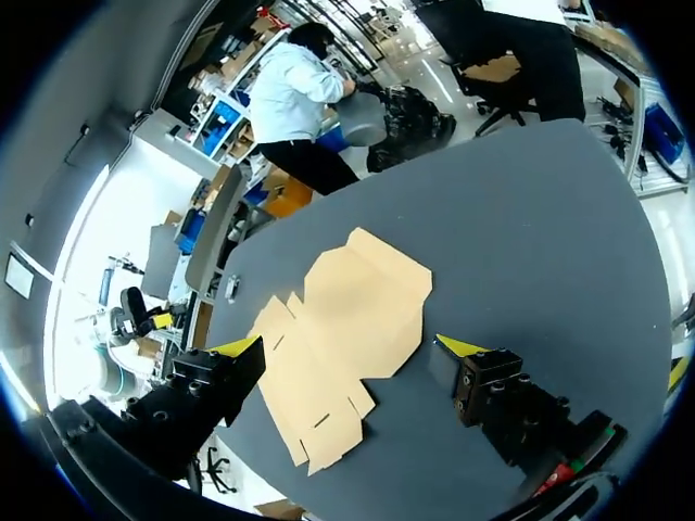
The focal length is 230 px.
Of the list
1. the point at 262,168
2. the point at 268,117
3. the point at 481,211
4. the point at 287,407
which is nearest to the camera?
the point at 481,211

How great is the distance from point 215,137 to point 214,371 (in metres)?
3.529

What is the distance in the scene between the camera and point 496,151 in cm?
29.0

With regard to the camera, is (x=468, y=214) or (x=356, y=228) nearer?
(x=468, y=214)

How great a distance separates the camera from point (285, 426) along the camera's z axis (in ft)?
1.101

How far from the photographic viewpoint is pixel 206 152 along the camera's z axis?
272.0cm

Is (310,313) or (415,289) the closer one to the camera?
(415,289)

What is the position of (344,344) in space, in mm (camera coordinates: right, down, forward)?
(-9, 128, 336)

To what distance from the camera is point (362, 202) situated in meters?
0.448

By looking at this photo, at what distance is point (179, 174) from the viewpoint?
8.764 feet

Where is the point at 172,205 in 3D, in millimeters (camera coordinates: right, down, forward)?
(-2693, -840, 2612)

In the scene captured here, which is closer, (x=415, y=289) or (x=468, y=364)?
(x=468, y=364)

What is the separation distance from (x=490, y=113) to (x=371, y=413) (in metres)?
1.879

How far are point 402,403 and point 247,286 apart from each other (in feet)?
1.820

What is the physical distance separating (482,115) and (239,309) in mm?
1894

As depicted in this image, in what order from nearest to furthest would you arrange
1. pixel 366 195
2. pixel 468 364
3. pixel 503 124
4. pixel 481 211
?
pixel 468 364
pixel 481 211
pixel 366 195
pixel 503 124

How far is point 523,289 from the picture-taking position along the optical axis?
0.207 meters

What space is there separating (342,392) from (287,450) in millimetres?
192

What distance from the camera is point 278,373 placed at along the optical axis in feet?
1.316

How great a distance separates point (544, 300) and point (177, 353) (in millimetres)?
1677

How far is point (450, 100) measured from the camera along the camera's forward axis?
59.73 inches

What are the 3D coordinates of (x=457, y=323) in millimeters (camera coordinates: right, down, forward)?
(128, 75, 245)

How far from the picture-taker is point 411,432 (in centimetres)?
21.6
